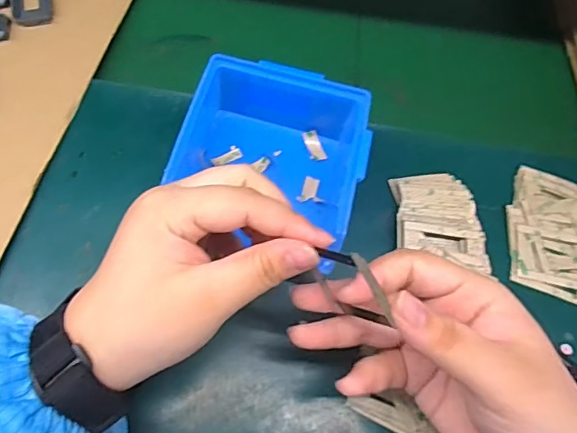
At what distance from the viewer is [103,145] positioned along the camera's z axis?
0.374m

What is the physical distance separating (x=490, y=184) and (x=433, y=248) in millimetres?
87

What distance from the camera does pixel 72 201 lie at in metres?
0.355

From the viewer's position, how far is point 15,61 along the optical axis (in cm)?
38.4

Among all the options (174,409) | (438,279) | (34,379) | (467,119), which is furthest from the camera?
(467,119)

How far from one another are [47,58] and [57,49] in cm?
1.4

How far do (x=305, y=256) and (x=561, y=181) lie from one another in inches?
11.07

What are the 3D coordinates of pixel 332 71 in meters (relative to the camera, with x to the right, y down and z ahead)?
(0.040, -0.137, 0.457)

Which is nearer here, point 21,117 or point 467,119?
point 21,117

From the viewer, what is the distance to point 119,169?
1.218 feet

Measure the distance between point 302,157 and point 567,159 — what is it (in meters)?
0.219

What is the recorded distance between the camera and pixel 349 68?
1.509 feet

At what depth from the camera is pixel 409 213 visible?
37.8cm

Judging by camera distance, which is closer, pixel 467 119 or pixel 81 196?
pixel 81 196

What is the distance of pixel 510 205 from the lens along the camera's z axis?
1.337 ft

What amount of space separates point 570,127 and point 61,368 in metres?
0.447

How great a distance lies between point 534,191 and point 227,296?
28.9 cm

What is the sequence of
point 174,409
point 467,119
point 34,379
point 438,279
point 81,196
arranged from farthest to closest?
point 467,119 > point 81,196 > point 174,409 > point 438,279 > point 34,379

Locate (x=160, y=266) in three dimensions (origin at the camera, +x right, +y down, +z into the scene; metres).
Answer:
(-0.060, 0.023, 0.222)

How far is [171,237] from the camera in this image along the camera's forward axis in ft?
0.732

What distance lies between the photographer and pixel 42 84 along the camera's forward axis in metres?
0.379

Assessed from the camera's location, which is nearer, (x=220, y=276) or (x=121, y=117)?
(x=220, y=276)

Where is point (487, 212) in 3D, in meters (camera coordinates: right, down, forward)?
(0.146, -0.006, 0.402)
